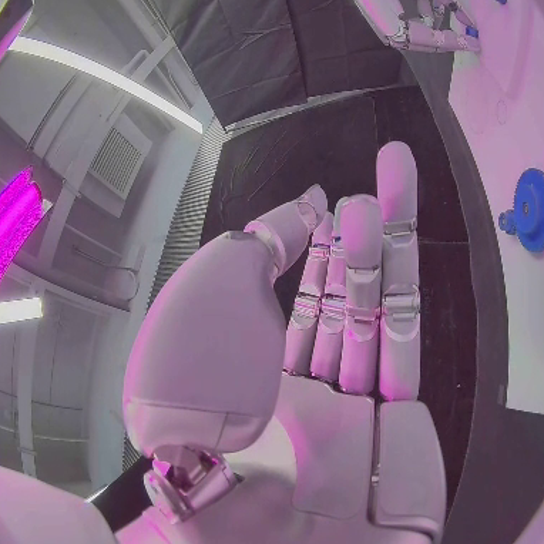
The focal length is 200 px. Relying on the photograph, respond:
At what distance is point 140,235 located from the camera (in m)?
1.53

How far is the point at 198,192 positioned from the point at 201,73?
72.3cm

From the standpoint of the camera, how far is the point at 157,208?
1.57 metres

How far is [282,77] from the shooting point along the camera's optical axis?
1030mm

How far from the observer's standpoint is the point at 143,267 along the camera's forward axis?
4.784 feet

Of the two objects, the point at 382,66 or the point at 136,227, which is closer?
the point at 382,66

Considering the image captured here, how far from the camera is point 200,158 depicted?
154.4cm

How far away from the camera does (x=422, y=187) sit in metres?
0.74

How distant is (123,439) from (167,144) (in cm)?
229.1

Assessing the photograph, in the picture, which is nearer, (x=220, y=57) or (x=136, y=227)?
(x=220, y=57)

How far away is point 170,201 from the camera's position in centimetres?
155.6

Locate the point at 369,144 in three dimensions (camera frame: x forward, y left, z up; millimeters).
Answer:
(890, -536, 558)

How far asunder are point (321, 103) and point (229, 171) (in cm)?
76.3

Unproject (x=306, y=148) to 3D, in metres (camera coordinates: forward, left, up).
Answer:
(1.048, -0.208, 0.587)

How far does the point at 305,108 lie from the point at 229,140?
635 mm

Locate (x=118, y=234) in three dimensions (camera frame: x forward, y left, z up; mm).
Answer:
(1515, 1485, 281)

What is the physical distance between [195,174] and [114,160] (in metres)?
0.88

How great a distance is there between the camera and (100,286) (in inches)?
53.73

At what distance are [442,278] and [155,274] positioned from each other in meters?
1.77

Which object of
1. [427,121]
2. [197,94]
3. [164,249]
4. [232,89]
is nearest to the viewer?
[427,121]

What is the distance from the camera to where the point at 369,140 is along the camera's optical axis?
89.8 centimetres

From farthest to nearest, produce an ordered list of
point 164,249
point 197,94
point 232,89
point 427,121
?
1. point 197,94
2. point 164,249
3. point 232,89
4. point 427,121

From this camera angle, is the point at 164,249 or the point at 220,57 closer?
the point at 220,57
